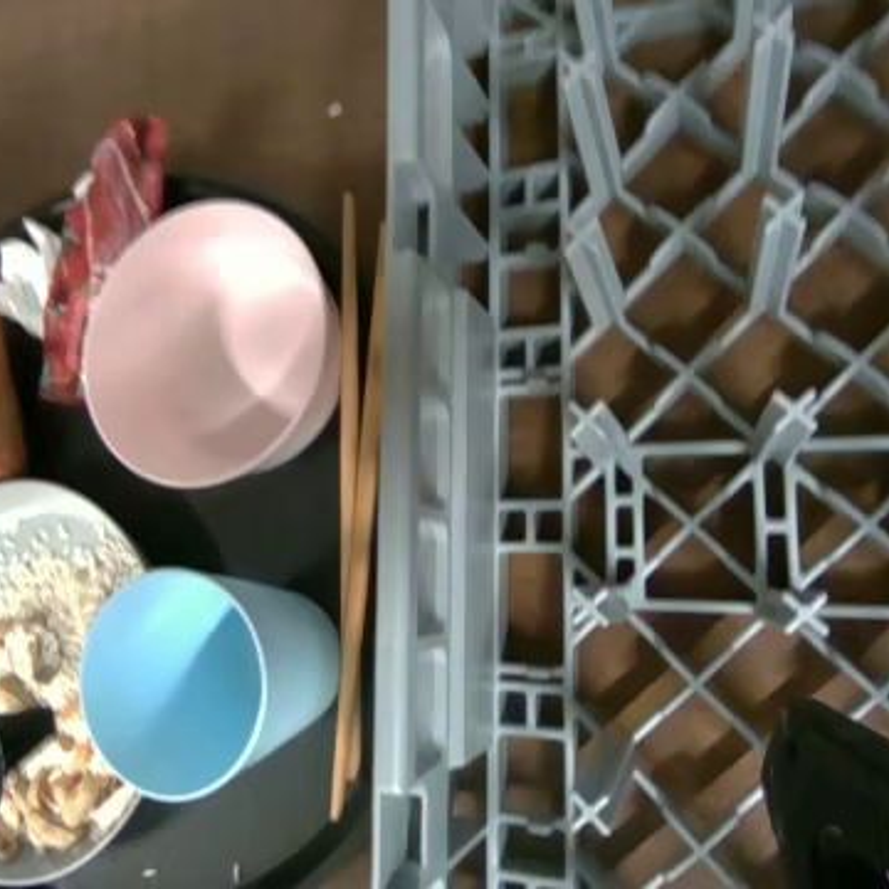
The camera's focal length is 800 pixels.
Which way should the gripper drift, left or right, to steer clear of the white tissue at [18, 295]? right
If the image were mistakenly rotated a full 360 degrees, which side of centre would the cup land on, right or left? left
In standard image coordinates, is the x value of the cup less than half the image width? yes
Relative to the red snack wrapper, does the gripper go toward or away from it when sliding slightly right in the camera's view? away from
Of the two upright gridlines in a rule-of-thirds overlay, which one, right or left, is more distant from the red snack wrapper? right
